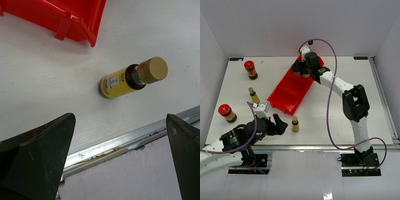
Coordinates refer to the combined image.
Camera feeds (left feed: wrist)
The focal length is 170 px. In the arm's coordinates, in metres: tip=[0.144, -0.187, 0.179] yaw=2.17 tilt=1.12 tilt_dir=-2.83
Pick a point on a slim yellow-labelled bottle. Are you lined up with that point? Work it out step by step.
Slim yellow-labelled bottle: pixel (124, 79)
Going straight down, the gripper lands at: (73, 120)
Error right in the image ≈ 0.041 m
Error up in the image ≈ 0.054 m
Image right, in the arm's axes = (cos(yaw), sin(yaw)) = (cos(2.17), sin(2.17)) = (-0.564, 0.826)
Image up, in the arm's axes = (-sin(yaw), cos(yaw)) = (-0.826, -0.564)
Move = error right * image right + error up * image up = 0.041 * (-0.564, 0.826) + 0.054 * (-0.826, -0.564) = (-0.068, 0.003) m
New position = tip + move = (0.144, -0.187) + (-0.068, 0.003) = (0.076, -0.184) m
Length of the move = sqrt((-0.068)^2 + 0.003^2) = 0.068 m
Lined up (within 0.02 m)? 0.068 >= 0.02, so no
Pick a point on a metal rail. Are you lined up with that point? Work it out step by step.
Metal rail: pixel (133, 137)
Going straight down, the gripper lands at: (73, 120)
Error right in the image ≈ 0.122 m
Error up in the image ≈ -0.032 m
Image right, in the arm's axes = (cos(yaw), sin(yaw)) = (cos(2.17), sin(2.17)) = (-0.564, 0.826)
Image up, in the arm's axes = (-sin(yaw), cos(yaw)) = (-0.826, -0.564)
Move = error right * image right + error up * image up = 0.122 * (-0.564, 0.826) + (-0.032) * (-0.826, -0.564) = (-0.042, 0.119) m
New position = tip + move = (0.144, -0.187) + (-0.042, 0.119) = (0.102, -0.068) m
Length of the move = sqrt((-0.042)^2 + 0.119^2) = 0.126 m
Lined up (within 0.02 m)? 0.126 >= 0.02, so no
